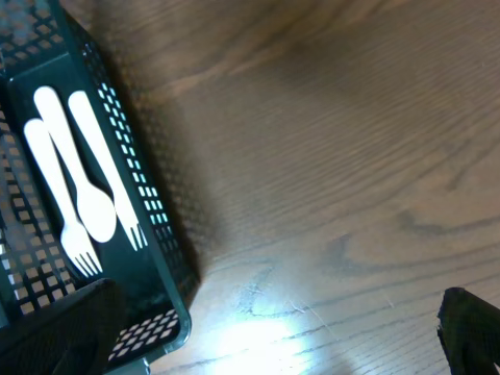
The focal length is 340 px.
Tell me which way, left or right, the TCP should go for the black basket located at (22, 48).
Left
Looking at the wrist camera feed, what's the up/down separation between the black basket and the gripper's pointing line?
Up by 2.3 inches
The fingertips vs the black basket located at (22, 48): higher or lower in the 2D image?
Lower
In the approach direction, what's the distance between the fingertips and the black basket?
Around 9.8 inches
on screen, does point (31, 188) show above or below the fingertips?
Above
